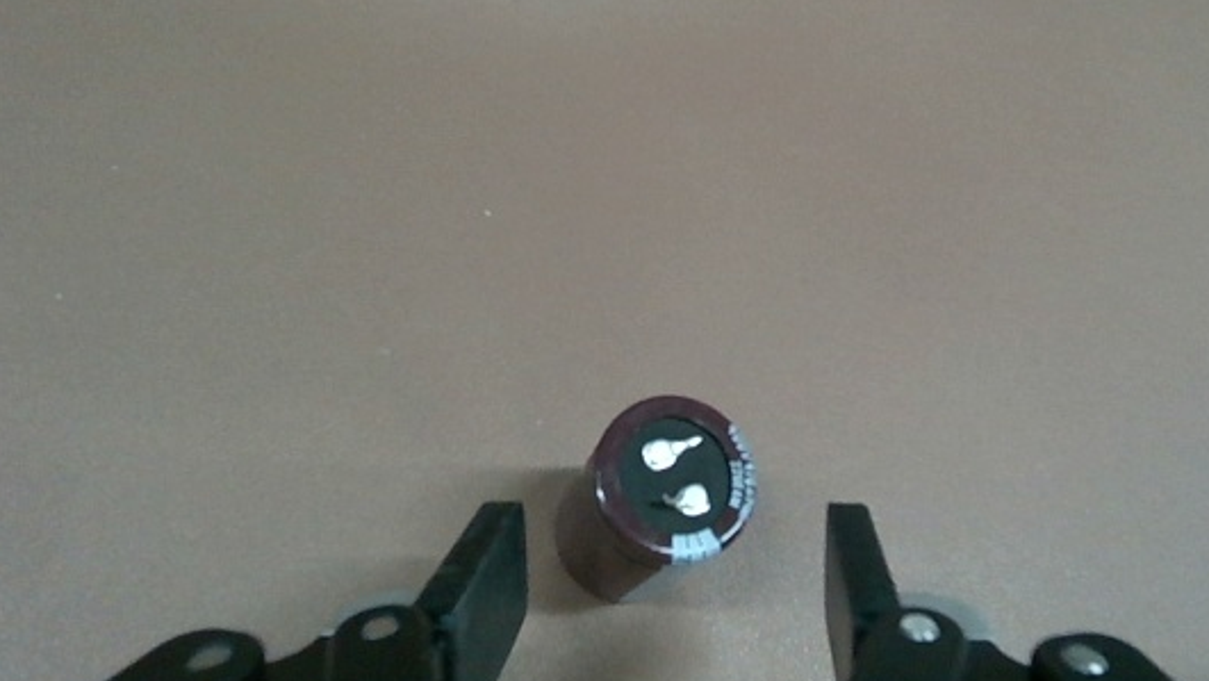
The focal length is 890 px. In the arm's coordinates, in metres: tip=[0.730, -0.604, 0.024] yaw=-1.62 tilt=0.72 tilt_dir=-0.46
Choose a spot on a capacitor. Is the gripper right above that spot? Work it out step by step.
Capacitor: at (668, 495)
Going straight down, the gripper lands at: (673, 580)
Error right in the image ≈ -0.007 m
Error up in the image ≈ 0.011 m
Image right, in the arm's axes = (cos(yaw), sin(yaw)) = (cos(-1.62), sin(-1.62)) = (-0.049, -0.999)
Image up, in the arm's axes = (-sin(yaw), cos(yaw)) = (0.999, -0.049)
Move = error right × image right + error up × image up = -0.007 × (-0.049, -0.999) + 0.011 × (0.999, -0.049) = (0.011, 0.006) m
New position = tip + move = (0.730, -0.604) + (0.011, 0.006) = (0.741, -0.598) m
Length of the move = √(0.011² + 0.006²) = 0.013 m
Lined up (within 0.02 m)? 0.013 < 0.02, so yes
